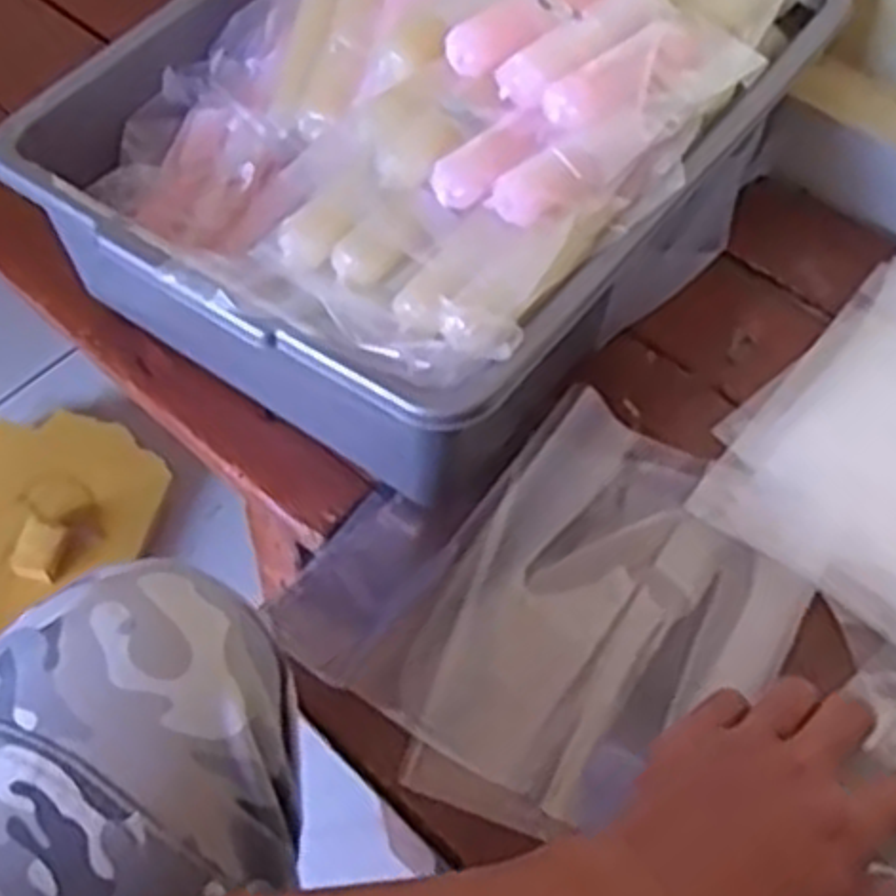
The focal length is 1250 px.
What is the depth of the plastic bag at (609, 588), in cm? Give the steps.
Edges: (698, 462), (416, 790)
True size ≈ 20.4 cm
Apparent size = sqrt((698 - 416)^2 + (790 - 462)^2) = 433 px
Depth = focal length * true size / apparent size = 1250 * 20.4 / 433 = 58.9 cm
